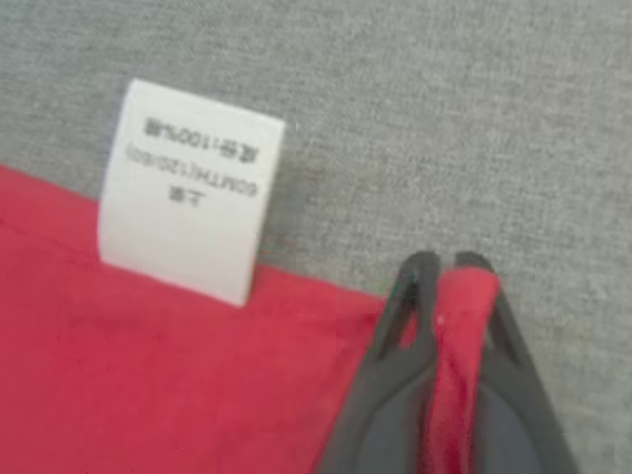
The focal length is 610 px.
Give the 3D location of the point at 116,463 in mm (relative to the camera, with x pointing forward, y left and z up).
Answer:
(98, 29, -34)

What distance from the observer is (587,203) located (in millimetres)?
104

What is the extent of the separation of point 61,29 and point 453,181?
98 millimetres

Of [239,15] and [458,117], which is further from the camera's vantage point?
[239,15]

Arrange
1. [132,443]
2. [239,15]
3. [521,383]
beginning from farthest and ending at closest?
1. [239,15]
2. [132,443]
3. [521,383]

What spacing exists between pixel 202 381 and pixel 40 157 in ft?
0.205

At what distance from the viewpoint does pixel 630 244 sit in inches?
3.90

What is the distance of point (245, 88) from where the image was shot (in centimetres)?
13.1

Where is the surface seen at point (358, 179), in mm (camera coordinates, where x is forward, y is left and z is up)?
(116, -8, 11)

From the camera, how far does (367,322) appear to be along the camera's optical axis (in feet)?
0.320

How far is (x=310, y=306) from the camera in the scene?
0.102 m

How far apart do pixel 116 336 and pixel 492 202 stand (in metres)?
0.068

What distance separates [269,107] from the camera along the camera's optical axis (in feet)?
0.420

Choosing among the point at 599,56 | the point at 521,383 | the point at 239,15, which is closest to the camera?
the point at 521,383

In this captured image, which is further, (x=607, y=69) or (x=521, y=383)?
(x=607, y=69)

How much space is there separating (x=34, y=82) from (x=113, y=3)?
0.026m

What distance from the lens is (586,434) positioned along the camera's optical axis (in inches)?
3.44

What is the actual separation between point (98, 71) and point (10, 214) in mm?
38

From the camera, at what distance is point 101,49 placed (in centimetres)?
14.5

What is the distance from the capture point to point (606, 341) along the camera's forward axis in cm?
9.3

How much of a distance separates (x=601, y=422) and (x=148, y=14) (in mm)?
129

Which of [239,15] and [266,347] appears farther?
[239,15]

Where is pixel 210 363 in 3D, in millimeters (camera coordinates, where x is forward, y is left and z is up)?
(101, 16, -20)
